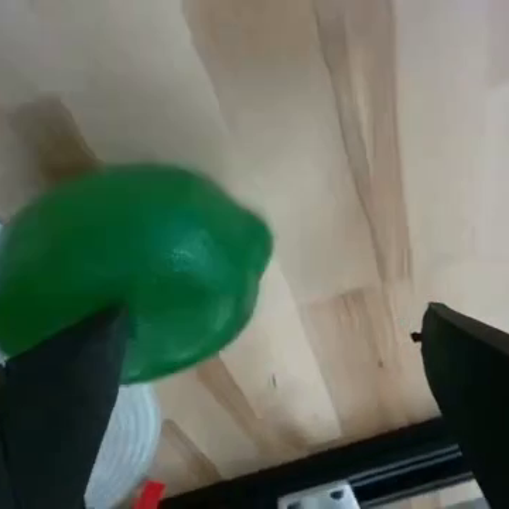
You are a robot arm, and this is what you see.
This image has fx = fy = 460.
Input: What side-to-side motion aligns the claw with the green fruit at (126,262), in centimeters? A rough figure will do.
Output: Estimate: 4 centimeters left.
